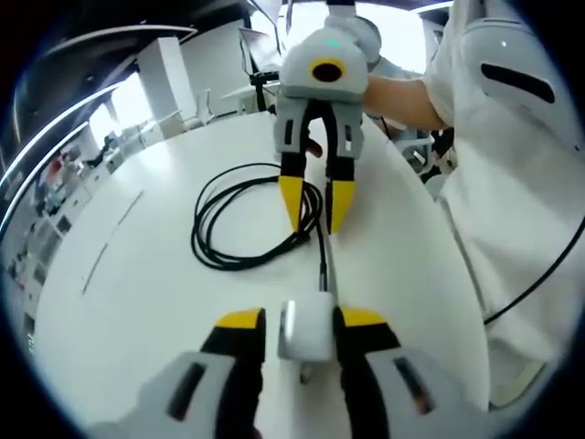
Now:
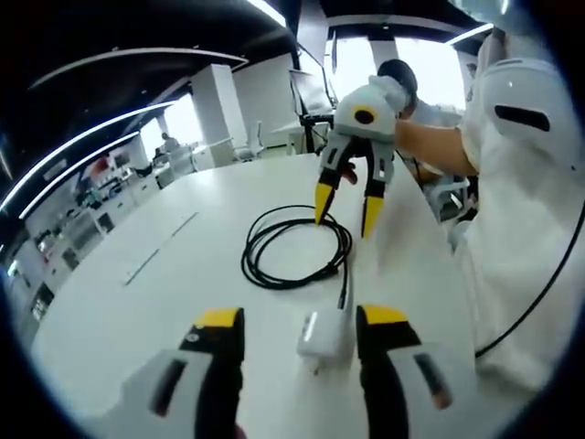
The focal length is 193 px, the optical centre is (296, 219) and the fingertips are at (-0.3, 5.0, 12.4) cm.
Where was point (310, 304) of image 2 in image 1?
[277, 282]
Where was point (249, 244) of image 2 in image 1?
[198, 218]
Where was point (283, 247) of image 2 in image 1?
[238, 215]
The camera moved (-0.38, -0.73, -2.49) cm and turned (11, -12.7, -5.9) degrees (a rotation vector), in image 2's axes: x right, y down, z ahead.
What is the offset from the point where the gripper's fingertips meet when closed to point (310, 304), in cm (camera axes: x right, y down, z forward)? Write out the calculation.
Same point in image 1: (277, 282)
Lens distortion: too large to triangulate
Depth by eye ≈ 18.5 cm
Right of the camera ≈ 1.4 cm
Down from the camera ≈ 8.8 cm
From the fingertips = (right, down, depth) - fingertips = (1.4, 8.8, 18.5) - (-0.3, 5.0, 12.4) = (1.7, 3.8, 6.1) cm
Between the fingers? no
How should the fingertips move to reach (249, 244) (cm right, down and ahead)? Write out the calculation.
Same point in image 1: (198, 218)
Lens distortion: small
With the camera's turn undone = (198, 218) rotated by (-11, 12.7, 5.9) degrees = (245, 247)
Shift in x = 245 - 249 = -4 px, too small to triangulate
Depth by eye ≈ 28.2 cm
Right of the camera ≈ -7.0 cm
Down from the camera ≈ 3.8 cm
From the fingertips = (right, down, depth) - fingertips = (-7.0, 3.8, 28.2) - (-0.3, 5.0, 12.4) = (-6.7, -1.2, 15.8) cm
Between the fingers? no
